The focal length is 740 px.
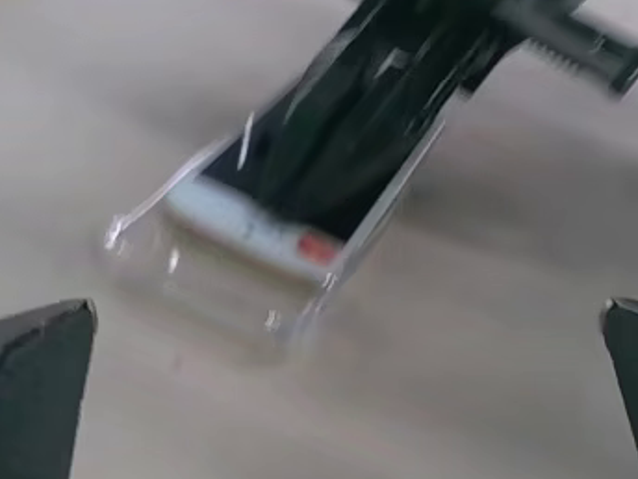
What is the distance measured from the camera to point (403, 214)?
22.9 cm

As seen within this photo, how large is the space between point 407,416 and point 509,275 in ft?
0.238

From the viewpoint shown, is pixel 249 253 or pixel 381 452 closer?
pixel 381 452

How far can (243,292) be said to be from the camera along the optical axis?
0.182 m

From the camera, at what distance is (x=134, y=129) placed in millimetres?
226

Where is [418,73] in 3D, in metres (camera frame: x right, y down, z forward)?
(0.028, -0.047, 0.213)

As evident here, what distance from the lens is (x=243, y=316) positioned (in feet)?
0.573

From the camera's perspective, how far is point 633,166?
12.24 inches

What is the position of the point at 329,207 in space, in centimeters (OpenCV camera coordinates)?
(0.3, -0.9, 20.9)

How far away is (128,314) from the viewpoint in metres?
0.165

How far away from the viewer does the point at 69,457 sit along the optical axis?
0.085 meters

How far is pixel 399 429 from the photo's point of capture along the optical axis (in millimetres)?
158

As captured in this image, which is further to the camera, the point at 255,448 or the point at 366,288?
the point at 366,288

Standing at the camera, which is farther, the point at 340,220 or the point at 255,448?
the point at 340,220

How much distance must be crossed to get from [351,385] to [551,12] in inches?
5.19

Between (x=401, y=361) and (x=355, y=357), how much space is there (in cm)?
1.2

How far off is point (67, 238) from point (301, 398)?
71 millimetres

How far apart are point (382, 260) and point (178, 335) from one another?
6.7 cm

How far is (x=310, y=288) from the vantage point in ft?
0.621

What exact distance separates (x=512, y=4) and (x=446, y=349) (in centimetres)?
10.3

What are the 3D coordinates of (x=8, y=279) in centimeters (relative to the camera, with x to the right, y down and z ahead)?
(-7.0, 0.9, 16.2)
